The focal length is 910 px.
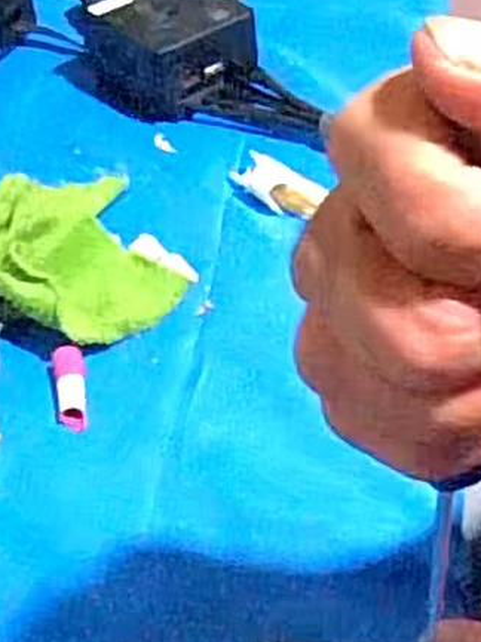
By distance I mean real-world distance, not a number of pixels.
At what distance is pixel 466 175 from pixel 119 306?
276 mm

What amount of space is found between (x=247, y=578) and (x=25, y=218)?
0.676 ft

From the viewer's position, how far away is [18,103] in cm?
53.5

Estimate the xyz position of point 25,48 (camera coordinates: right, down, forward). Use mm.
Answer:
(-137, -174, 568)

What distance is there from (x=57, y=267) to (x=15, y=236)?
0.096 feet

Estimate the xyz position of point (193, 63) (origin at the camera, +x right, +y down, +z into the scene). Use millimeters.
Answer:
(-26, -146, 498)

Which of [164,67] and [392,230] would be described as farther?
[164,67]

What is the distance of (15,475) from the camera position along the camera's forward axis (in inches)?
13.92

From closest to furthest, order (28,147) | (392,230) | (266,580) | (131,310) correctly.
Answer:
(392,230), (266,580), (131,310), (28,147)

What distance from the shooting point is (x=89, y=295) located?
0.408 meters

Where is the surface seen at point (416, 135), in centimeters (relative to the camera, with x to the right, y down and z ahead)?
(2.9, -3.1, 14.8)

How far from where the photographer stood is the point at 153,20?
503 millimetres

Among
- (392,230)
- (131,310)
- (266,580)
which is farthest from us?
(131,310)

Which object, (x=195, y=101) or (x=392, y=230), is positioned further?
(x=195, y=101)

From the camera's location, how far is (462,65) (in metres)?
0.141

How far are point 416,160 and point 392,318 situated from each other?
2.7 centimetres

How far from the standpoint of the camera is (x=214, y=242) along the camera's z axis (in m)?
0.430

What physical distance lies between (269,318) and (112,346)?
6.9cm

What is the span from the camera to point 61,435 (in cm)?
36.7

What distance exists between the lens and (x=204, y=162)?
1.545 feet

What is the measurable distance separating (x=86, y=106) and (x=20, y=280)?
16.6 centimetres

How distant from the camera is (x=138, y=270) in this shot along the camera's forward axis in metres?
0.419
